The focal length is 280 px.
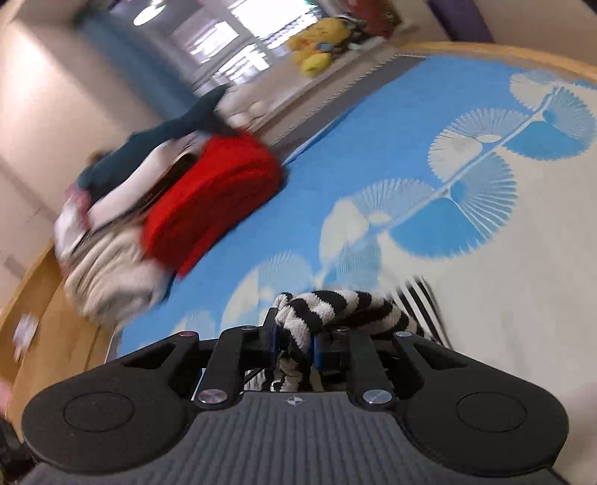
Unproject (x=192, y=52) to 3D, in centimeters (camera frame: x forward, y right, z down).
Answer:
(165.7, -80.9, -156.4)

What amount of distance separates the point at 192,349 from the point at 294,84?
4.706 ft

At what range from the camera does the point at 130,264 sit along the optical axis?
39.82 inches

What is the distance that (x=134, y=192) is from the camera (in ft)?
3.063

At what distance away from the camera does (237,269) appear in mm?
791

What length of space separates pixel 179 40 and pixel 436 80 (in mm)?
1955

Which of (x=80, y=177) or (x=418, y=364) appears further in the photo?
(x=80, y=177)

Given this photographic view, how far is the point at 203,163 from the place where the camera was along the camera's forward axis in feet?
2.943

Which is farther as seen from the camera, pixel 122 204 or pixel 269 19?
pixel 269 19

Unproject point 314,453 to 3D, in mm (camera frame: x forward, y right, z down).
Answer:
(41, 3, 37)

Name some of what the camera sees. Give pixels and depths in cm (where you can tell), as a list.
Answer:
- striped garment (328, 312)
- bright window (227, 45)
- bed cover (503, 298): 28.1 cm

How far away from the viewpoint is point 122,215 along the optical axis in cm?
96.8

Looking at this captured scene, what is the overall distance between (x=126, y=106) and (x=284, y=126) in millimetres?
994

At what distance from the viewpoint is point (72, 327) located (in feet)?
3.359

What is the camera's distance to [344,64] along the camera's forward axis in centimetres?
109.9

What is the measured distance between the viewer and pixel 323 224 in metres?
0.643

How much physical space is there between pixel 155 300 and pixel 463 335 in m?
1.091

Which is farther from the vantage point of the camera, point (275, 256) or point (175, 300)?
point (175, 300)
